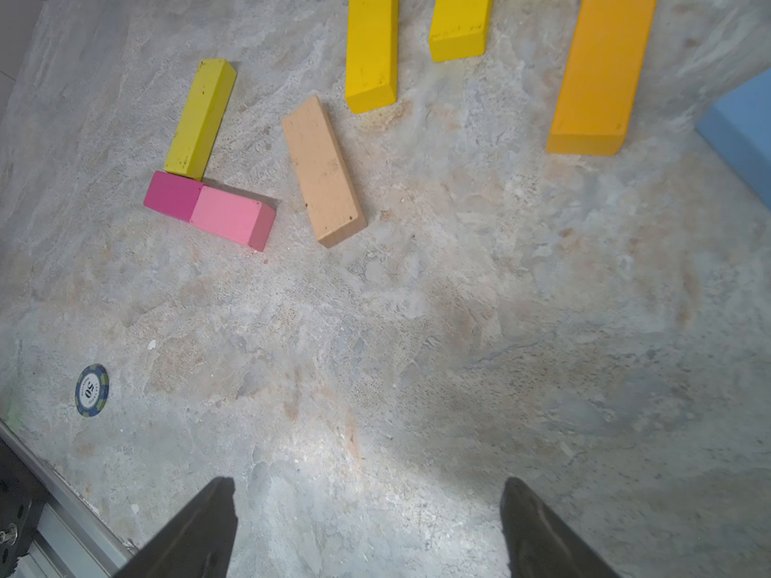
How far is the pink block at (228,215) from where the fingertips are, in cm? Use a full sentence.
The straight-line distance between the gripper tips and the pink block at (228,215) is 19.3 centimetres.
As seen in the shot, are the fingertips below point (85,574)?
No.
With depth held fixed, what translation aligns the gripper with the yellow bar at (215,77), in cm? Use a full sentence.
To line the gripper up with the yellow bar at (215,77), it should move 11.8 centimetres to the left and 12.4 centimetres up.
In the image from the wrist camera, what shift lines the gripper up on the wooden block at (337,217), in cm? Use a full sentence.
To aim the arm at the wooden block at (337,217), jog it 1.7 centimetres to the left and 4.6 centimetres up.
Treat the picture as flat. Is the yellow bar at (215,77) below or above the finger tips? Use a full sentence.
The yellow bar at (215,77) appears above the finger tips in the picture.
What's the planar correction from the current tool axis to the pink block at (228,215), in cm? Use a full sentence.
To center the pink block at (228,215) on the tool axis, the gripper moves 9.5 centimetres to the left and 3.9 centimetres up.
